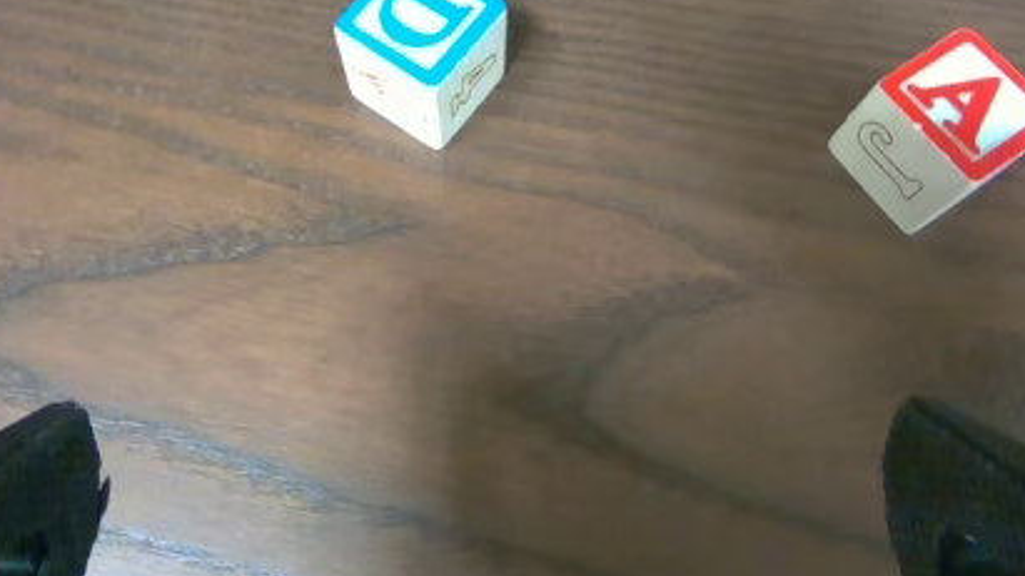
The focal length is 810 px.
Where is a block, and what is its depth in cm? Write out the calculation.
Position in the image: (953, 113)
Opposite edges: (898, 67), (985, 183)
Apparent size = √((985 − 898)² + (183 − 67)²) = 145 px
Real size ≈ 3.0 cm
Distance = focal length × real size ÷ apparent size = 810 × 3.0 ÷ 145 = 16.8 cm
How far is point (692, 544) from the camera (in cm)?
16.1
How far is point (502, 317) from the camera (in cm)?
18.1
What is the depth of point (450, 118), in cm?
19.2
